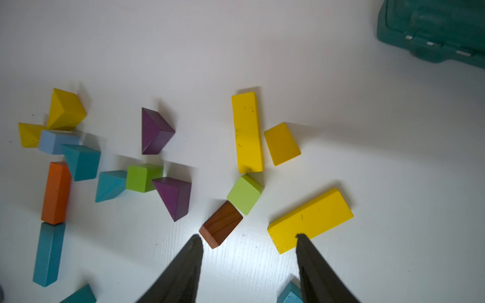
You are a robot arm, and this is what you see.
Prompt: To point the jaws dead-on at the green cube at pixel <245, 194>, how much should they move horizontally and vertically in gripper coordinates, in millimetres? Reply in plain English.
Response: To line the gripper up with the green cube at pixel <245, 194> in its own frame, it should move 3mm left and 40mm down.

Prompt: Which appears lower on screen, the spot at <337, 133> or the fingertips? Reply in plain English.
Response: The fingertips are lower in the image.

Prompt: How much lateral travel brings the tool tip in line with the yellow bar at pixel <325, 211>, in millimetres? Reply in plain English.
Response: The arm's lateral step to align the jaws with the yellow bar at pixel <325, 211> is 85mm right.

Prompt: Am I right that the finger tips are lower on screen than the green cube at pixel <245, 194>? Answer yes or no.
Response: Yes.

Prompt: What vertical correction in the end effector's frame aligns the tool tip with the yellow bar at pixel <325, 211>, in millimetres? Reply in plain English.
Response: In the gripper's own frame, the vertical correction needed to align with the yellow bar at pixel <325, 211> is 53mm down.

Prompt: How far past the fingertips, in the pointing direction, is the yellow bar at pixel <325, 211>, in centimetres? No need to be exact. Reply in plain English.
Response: The yellow bar at pixel <325, 211> lies ahead of the gripper tips, along the gripper axis, by 8cm.

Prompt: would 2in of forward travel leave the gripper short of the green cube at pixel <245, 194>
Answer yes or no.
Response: Yes.

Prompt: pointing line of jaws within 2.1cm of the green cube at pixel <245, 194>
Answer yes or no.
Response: No.

